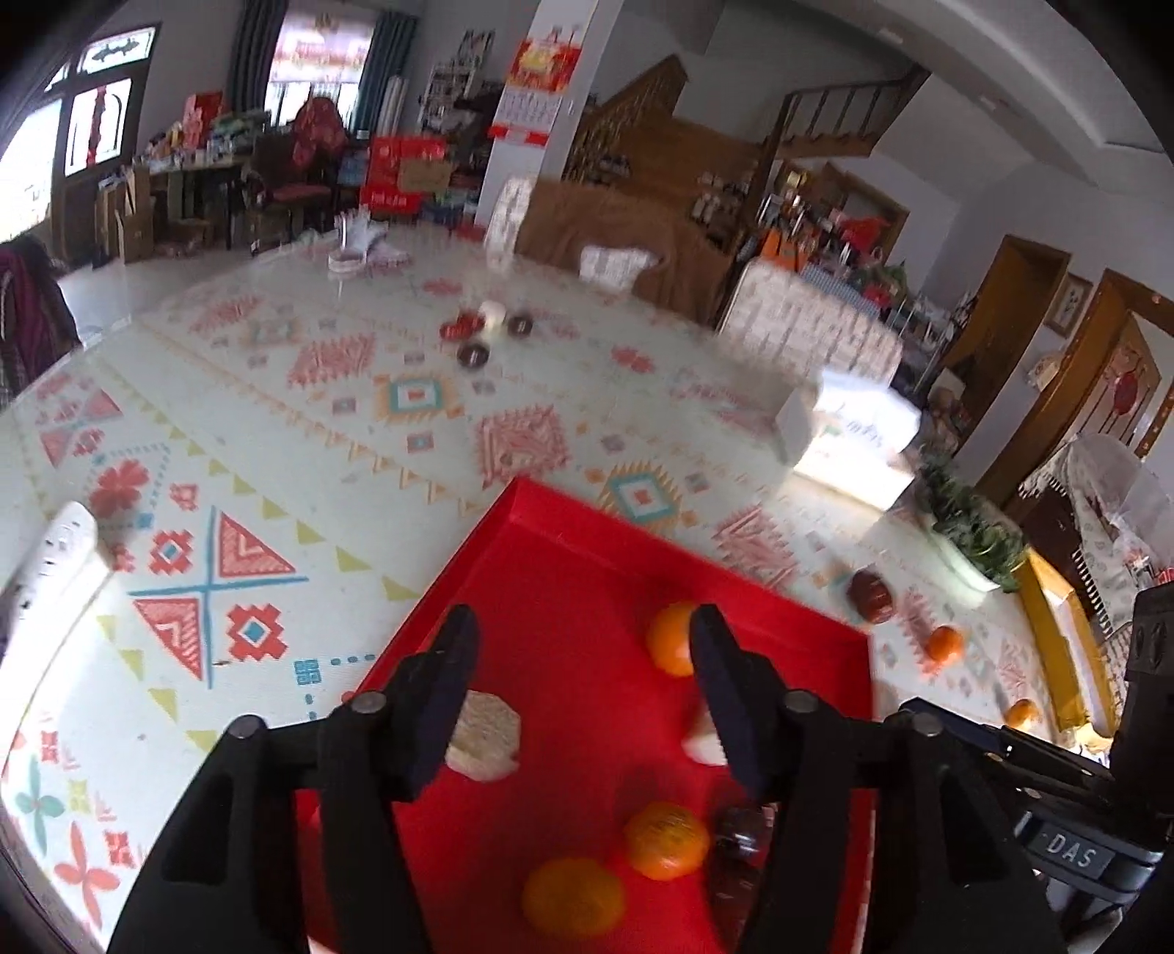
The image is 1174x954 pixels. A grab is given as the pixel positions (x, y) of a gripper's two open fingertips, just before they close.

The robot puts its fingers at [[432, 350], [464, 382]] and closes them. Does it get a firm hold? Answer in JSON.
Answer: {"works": false, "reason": "misses"}

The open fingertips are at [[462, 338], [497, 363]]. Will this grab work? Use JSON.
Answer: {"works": false, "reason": "slips"}

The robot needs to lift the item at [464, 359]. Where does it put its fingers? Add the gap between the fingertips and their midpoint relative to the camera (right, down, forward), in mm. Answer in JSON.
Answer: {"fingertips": [[455, 346], [490, 376]], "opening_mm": 58, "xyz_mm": [-98, -117, 371]}

